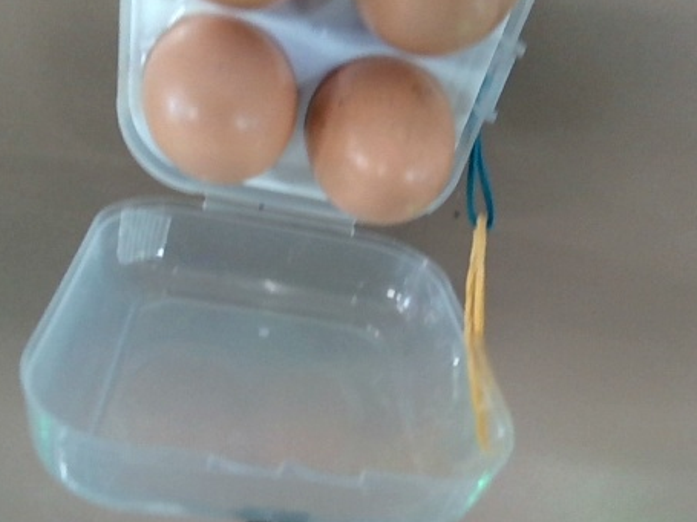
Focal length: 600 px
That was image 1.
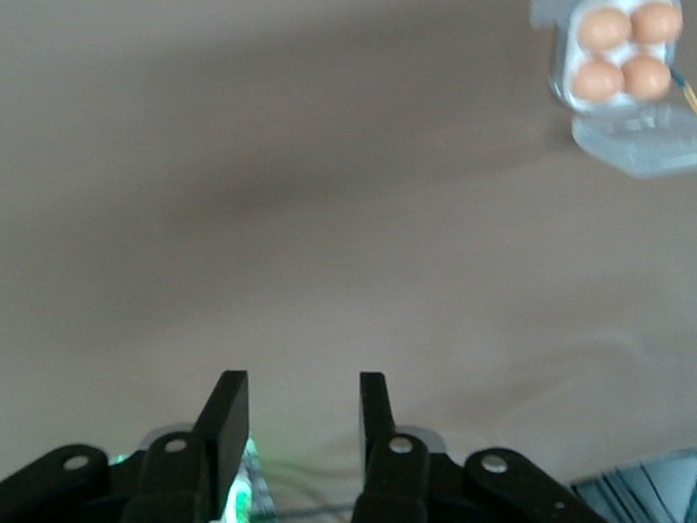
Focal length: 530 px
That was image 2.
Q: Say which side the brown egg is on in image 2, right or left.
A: Right
